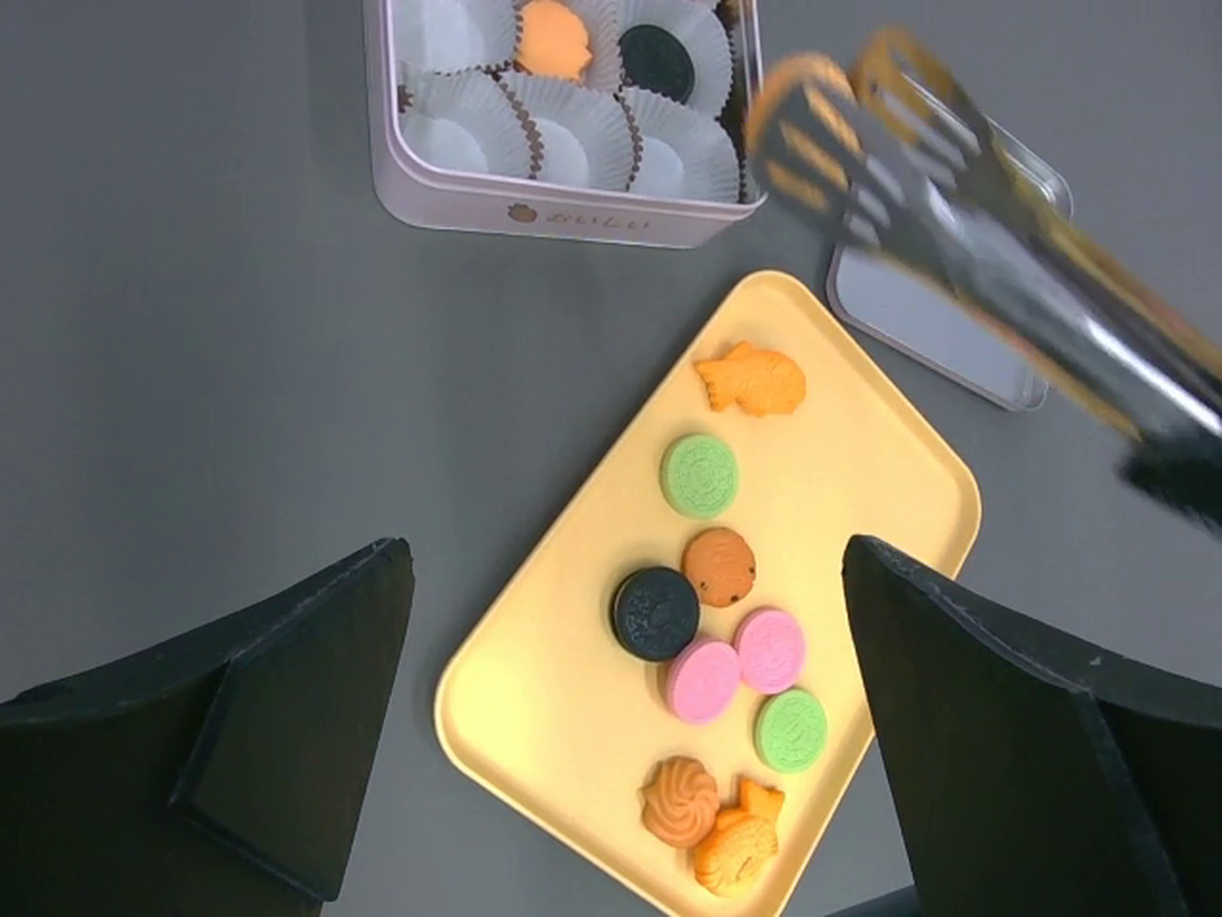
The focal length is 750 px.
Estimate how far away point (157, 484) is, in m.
0.29
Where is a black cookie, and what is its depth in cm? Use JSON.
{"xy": [655, 56], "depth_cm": 38.6}
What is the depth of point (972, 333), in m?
0.49
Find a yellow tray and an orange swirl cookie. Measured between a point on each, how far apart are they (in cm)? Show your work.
Yellow tray: at (554, 717), depth ≈ 34.9 cm
Orange swirl cookie: at (680, 797), depth ≈ 36.0 cm
Gap across the image ≈ 7.4 cm
Depth gap = 36.0 − 34.9 = 1.1 cm
Distance = √(gap across the image² + depth gap²) = √(7.4² + 1.1²) = 7.5 cm
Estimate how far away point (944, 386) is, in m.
0.48
